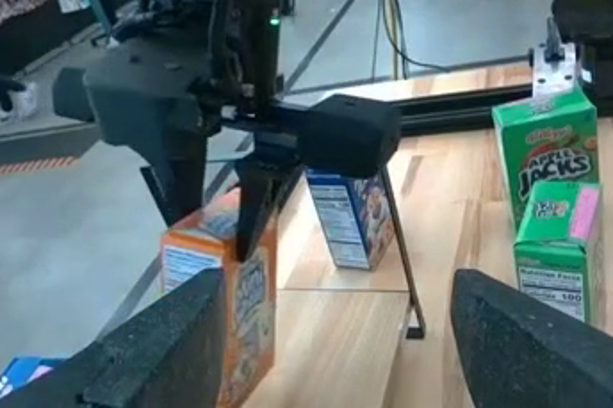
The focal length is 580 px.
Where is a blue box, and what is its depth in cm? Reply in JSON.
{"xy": [351, 204], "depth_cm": 51.1}
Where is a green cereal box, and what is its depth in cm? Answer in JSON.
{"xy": [546, 125], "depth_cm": 45.8}
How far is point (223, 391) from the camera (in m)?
0.34
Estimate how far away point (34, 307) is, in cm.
227.8
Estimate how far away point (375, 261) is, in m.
0.55
